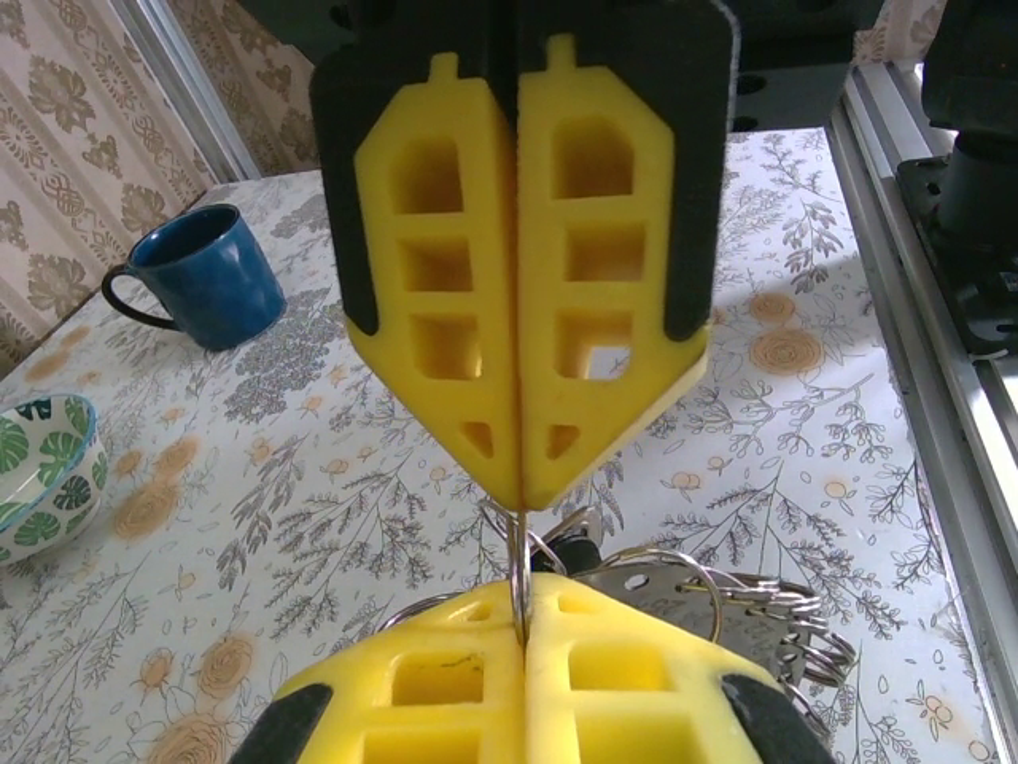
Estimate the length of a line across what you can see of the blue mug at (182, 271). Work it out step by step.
True span ≈ 10.9 cm
Endpoints: (157, 230), (227, 347)
Span in the image = √((227 - 157)² + (347 - 230)²) = 136 px
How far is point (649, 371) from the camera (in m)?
0.08
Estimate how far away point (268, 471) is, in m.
0.38
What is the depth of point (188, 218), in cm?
49.8
